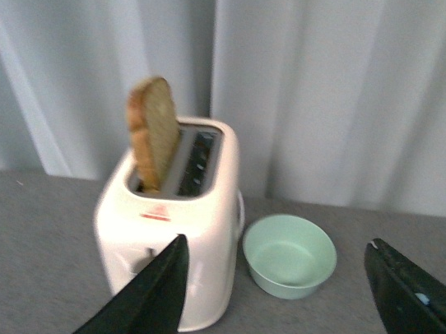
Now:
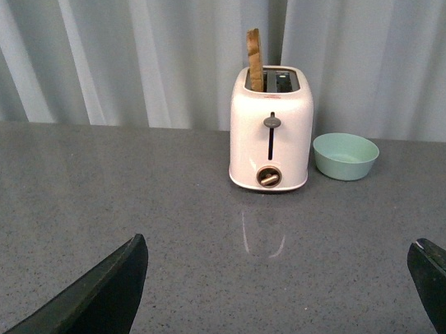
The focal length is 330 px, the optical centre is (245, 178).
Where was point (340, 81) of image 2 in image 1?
[296, 135]
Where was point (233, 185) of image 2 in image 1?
hidden
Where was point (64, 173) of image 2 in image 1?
out of view
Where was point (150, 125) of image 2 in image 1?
[46, 171]
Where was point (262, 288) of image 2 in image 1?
out of view
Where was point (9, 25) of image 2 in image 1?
out of view
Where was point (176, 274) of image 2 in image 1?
out of view
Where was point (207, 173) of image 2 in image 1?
[92, 276]
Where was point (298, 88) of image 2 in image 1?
[212, 182]
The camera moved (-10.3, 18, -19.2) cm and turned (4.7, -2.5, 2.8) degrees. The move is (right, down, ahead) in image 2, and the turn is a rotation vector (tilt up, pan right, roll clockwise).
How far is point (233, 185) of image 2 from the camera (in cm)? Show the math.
In image 1: hidden, so can't triangulate
Estimated depth ≈ 58.0 cm
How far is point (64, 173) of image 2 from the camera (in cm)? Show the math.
In image 1: out of view, so can't triangulate
Estimated depth ≈ 61.0 cm
